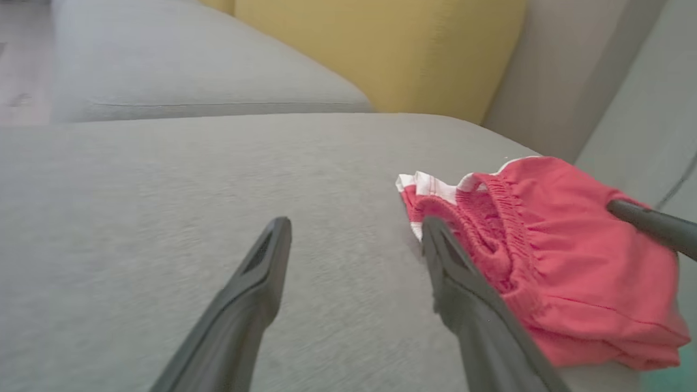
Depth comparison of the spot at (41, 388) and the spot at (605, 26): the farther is the spot at (605, 26).
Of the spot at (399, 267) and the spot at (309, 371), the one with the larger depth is the spot at (399, 267).
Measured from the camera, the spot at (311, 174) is 11.3 inches away.
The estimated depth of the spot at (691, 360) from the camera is 8.7 inches.
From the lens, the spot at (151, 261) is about 7.0 inches away.
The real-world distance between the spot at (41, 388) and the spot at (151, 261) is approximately 2.7 inches.
